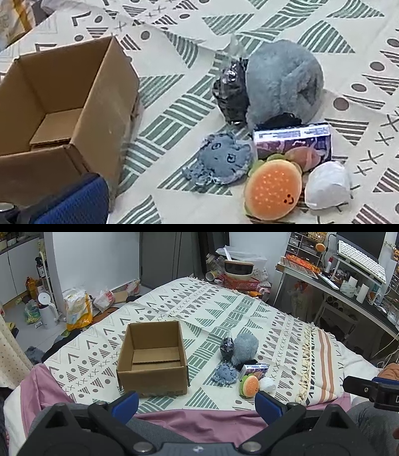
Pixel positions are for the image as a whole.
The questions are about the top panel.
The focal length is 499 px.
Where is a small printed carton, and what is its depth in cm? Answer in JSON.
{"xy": [293, 141], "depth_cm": 45.2}
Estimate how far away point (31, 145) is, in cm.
57.7
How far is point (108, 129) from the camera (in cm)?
49.6
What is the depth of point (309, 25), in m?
0.648
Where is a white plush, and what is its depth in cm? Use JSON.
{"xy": [328, 186], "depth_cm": 42.0}
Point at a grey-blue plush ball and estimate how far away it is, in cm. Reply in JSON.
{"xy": [285, 88], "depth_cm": 48.0}
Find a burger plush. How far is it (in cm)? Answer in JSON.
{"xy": [273, 189], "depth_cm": 43.4}
